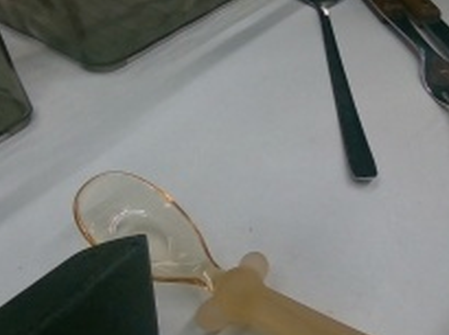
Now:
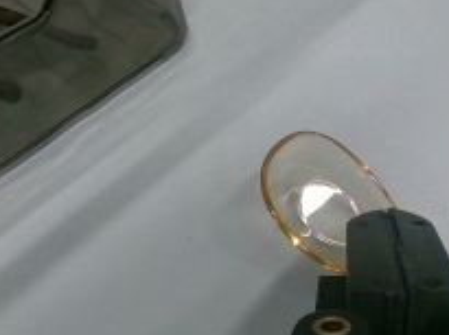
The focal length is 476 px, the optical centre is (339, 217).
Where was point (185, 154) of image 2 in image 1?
[23, 204]
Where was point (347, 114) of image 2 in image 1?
[168, 164]
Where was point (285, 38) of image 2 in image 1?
[121, 112]
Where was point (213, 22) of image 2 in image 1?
[59, 105]
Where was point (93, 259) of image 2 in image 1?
out of view
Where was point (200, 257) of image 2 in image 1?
[28, 280]
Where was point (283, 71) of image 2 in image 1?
[116, 136]
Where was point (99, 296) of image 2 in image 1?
out of view
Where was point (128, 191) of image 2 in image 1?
out of view
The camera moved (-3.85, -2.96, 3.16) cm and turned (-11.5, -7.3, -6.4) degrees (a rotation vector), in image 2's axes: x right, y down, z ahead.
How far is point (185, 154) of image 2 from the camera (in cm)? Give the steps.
In image 1: (23, 204)
Lens distortion: small
Without the rotation = (23, 204) rotated by (11.5, 7.3, 6.4) degrees = (104, 80)
Disparity in x = 104 − 185 = -81 px
Pixels from centre = 104 − 339 = -235 px
Depth = (focal length × move right − pixels from centre × move ahead) / disparity = (476 × (-3.85) − (-235) × 3.16) / (-81) = (-1832.6 − (-742.6)) / (-81) = -1090 / (-81) = 13.5 cm
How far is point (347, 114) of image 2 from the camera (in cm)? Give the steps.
In image 1: (168, 164)
Lens distortion: small
Without the rotation = (168, 164) rotated by (11.5, 7.3, 6.4) degrees = (240, 52)
Disparity in x = 240 − 347 = -107 px
Pixels from centre = 240 − 339 = -99 px
Depth = (focal length × move right − pixels from centre × move ahead) / disparity = (476 × (-3.85) − (-99) × 3.16) / (-107) = (-1832.6 − (-312.84)) / (-107) = -1519.76 / (-107) = 14.2 cm
